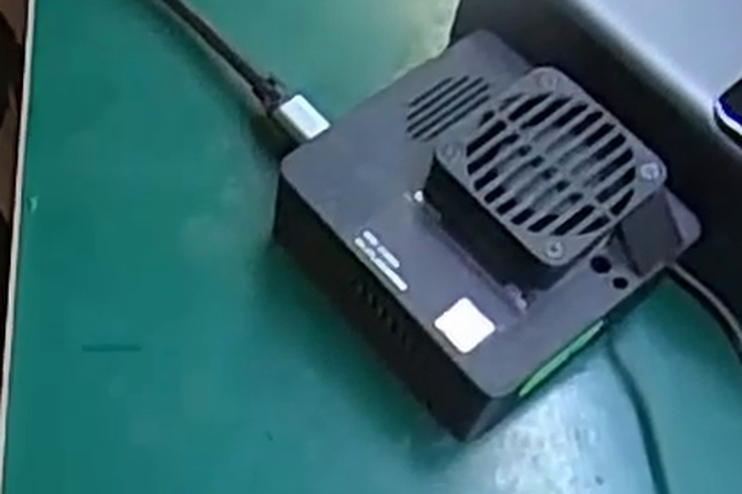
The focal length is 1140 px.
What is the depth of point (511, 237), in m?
0.257
